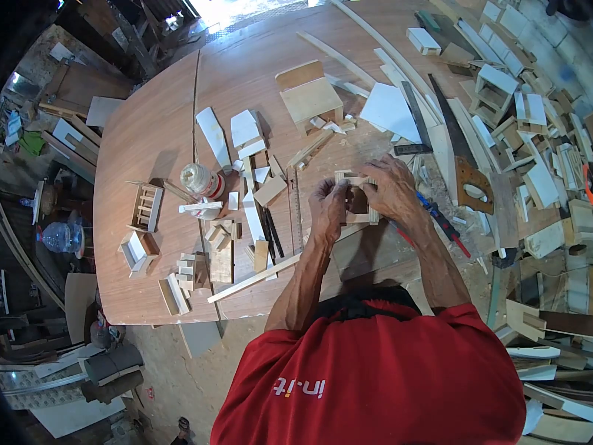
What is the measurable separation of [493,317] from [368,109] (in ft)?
5.122

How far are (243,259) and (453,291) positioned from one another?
20.38 inches

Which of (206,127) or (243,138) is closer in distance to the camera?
(243,138)

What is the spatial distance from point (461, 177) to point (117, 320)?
1419 mm

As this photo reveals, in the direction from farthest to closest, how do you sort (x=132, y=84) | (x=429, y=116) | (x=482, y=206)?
(x=132, y=84), (x=429, y=116), (x=482, y=206)

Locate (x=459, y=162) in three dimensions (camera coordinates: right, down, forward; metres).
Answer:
(0.418, -0.163, 0.466)

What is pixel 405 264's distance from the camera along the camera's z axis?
51.5cm

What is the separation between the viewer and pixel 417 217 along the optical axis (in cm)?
33.4

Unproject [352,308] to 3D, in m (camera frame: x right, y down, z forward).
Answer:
(0.108, 0.167, 0.411)

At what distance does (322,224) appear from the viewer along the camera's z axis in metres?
0.390

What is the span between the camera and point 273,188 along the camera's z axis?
61.4 cm

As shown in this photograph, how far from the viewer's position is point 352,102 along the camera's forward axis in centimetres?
61.2

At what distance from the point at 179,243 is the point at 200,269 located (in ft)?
0.400

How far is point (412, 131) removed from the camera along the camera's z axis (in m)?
0.545

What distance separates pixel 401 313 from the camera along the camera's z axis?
373 mm

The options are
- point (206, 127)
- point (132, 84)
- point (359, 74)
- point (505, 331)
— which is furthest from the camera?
point (132, 84)

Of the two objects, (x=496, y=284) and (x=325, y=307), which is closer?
(x=325, y=307)

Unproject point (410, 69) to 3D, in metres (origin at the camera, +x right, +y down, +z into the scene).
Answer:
(0.366, -0.519, 0.564)

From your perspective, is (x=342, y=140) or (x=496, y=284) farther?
(x=496, y=284)

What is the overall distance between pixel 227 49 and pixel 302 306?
106.6 cm

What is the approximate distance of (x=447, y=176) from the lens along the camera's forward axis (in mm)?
508

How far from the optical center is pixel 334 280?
1.801 feet

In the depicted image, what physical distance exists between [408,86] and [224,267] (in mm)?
776
